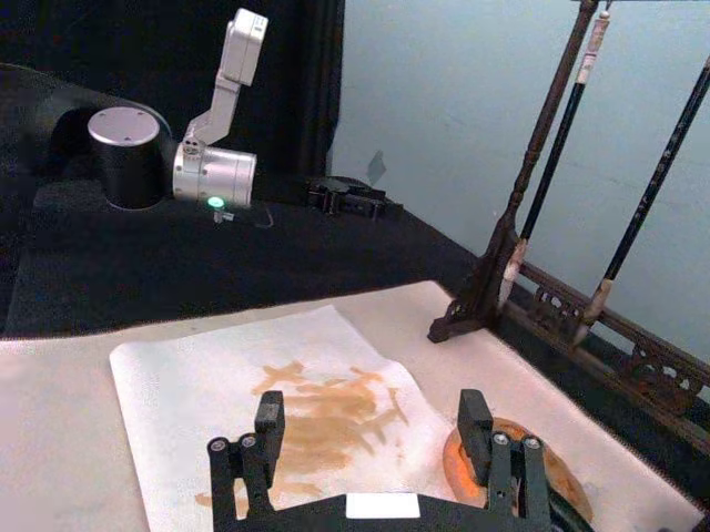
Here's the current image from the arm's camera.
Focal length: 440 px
Judge whether the spot at (x=224, y=155) lies more than 100 cm away from the camera.
No
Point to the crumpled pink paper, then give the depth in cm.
Not in view
depth of the paper at pixel (x=201, y=378)
(in cm) Roughly is fine.
37
